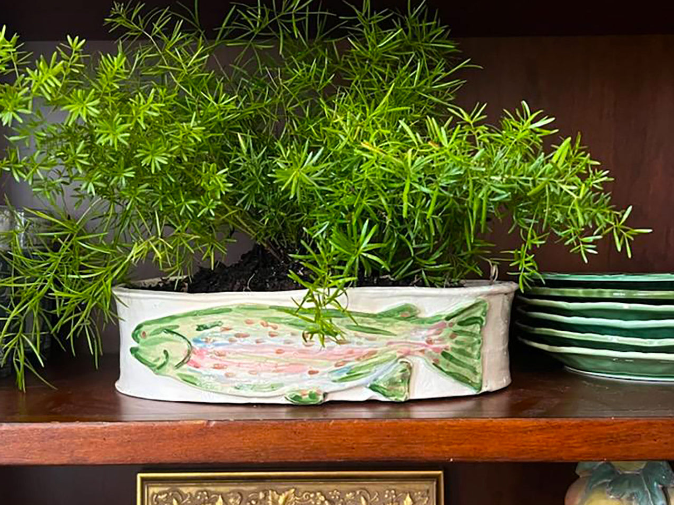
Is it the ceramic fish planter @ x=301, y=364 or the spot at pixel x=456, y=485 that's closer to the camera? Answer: The ceramic fish planter @ x=301, y=364, it seems.
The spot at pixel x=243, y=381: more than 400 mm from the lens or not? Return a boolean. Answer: true
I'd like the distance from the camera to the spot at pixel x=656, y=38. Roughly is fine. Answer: Approximately 1250 mm.
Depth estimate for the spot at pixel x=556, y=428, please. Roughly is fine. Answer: About 907 mm.
